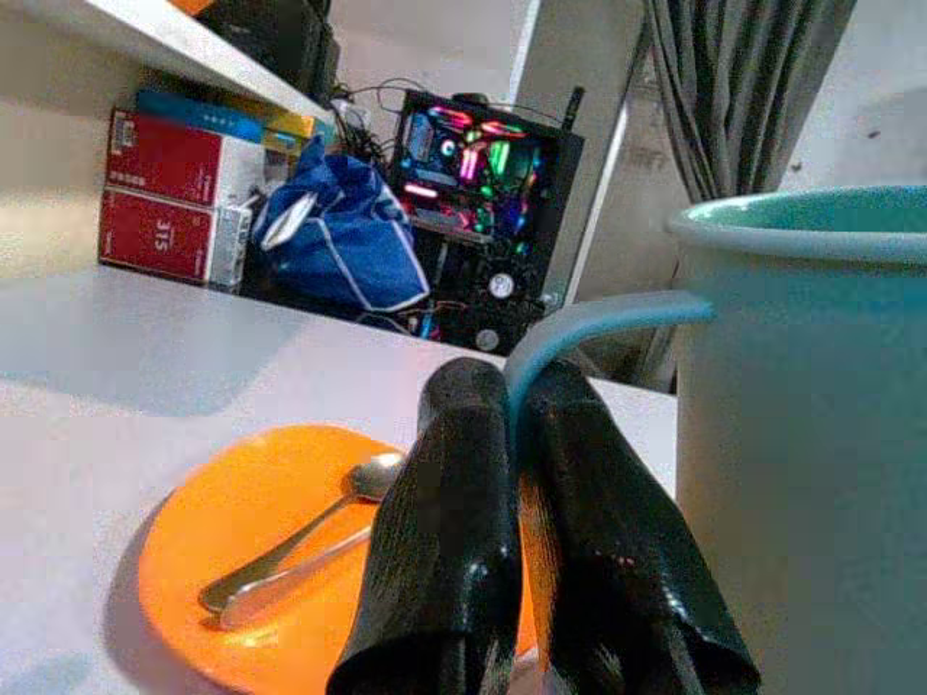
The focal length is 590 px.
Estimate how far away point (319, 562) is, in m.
0.30
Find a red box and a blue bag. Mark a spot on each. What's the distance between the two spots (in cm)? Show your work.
Red box: pixel (164, 199), depth ≈ 81.9 cm
Blue bag: pixel (338, 232), depth ≈ 89.5 cm
Gap across the image ≈ 23.0 cm
Depth gap = 89.5 - 81.9 = 7.6 cm
Distance = √(gap across the image² + depth gap²) = √(23.0² + 7.6²) = 24.2 cm
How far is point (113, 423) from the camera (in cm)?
40.4
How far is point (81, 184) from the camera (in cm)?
77.2
